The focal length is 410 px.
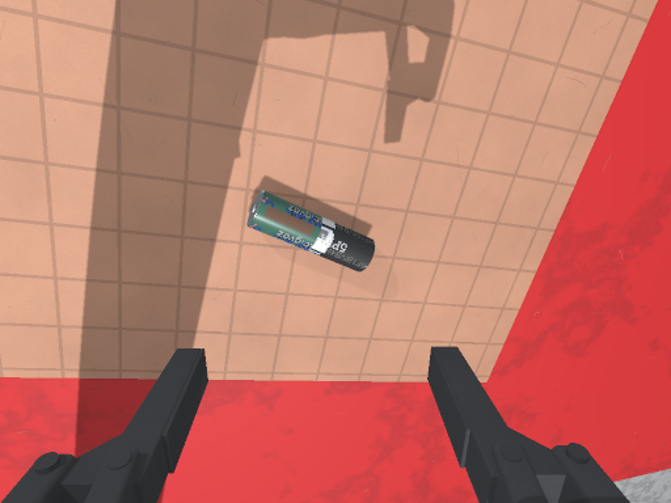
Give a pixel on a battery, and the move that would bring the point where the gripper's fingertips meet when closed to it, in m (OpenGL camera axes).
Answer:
[309, 232], offset (-0.008, 0.047, -0.084)

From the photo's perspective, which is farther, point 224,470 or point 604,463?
point 604,463

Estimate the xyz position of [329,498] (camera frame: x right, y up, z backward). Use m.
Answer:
(-0.005, -0.212, -0.356)

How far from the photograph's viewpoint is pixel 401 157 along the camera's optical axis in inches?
9.19

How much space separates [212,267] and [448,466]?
0.932 feet

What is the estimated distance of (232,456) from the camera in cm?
31.0

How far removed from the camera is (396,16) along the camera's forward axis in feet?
0.660

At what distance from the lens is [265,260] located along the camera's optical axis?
244mm

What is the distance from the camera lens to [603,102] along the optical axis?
0.244 metres

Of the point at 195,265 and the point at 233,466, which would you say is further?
the point at 233,466

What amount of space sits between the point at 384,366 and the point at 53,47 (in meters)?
0.262

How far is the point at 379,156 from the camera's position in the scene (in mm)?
230

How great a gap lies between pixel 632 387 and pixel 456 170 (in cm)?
29.2

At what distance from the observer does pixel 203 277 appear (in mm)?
240

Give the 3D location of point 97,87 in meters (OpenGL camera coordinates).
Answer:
(-0.108, 0.075, -0.189)

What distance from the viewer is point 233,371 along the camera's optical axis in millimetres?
274

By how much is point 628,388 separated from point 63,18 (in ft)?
1.585

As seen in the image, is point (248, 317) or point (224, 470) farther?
point (224, 470)
